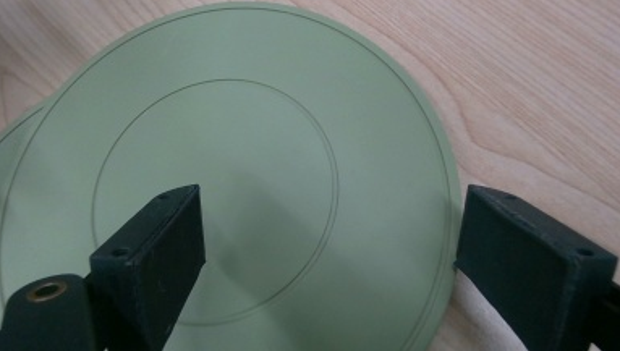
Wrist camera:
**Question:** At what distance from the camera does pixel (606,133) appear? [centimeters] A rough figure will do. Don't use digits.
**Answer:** Twelve centimetres.

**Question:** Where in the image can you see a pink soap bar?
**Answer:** Not in frame.

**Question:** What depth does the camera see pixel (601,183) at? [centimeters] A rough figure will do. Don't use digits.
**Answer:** Twelve centimetres.

